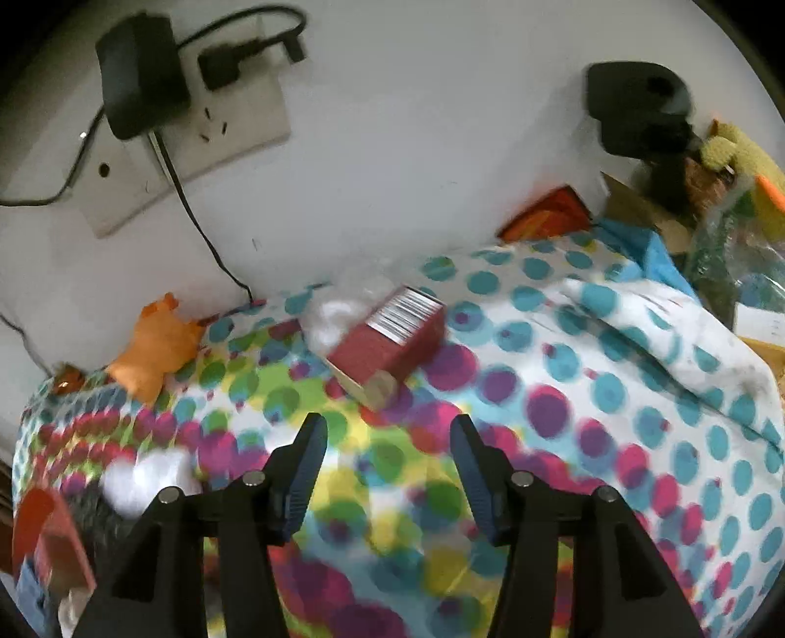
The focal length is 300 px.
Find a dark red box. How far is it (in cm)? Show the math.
Location: (387, 343)
Edges: (365, 317), (415, 367)
Span in the image = √((415 − 365)² + (367 − 317)²) = 71 px
Actual span ≈ 3.7 cm
Depth = focal length × actual span / span in the image = 300 × 3.7 / 71 = 15.6 cm
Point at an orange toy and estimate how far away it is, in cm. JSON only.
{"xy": [151, 343], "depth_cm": 16.7}
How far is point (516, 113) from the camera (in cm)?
14.9
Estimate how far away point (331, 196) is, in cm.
18.0
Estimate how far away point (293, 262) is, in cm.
21.1
